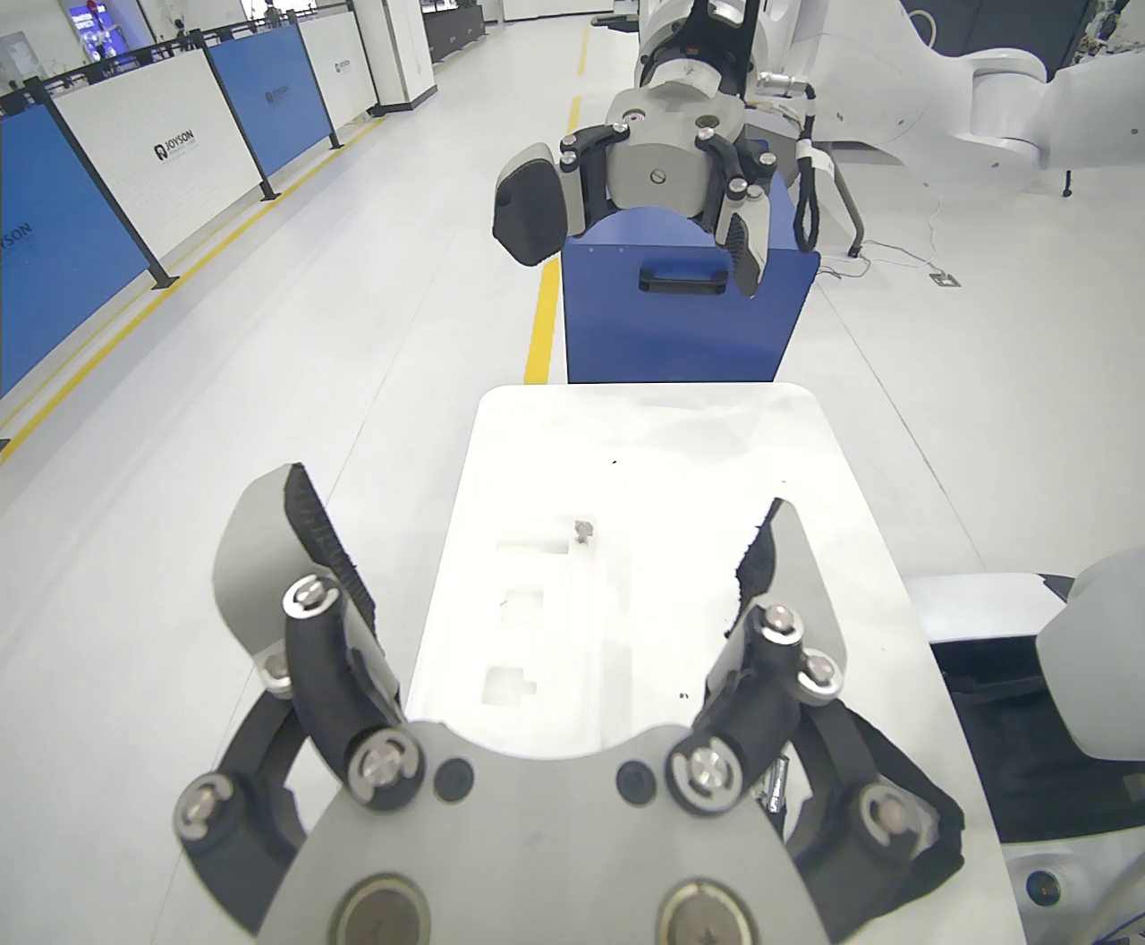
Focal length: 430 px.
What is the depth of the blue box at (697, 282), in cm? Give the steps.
Physical span ~ 40.7 cm
Edge pixels: (563, 289), (814, 277)
Span in the image = sqrt((814 - 563)**2 + (289 - 277)**2) = 251 px
Depth = focal length * physical span / span in the image = 430 * 40.7 / 251 = 69.7 cm
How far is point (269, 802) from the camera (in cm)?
6.8
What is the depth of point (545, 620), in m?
0.495
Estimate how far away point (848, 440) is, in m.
1.470
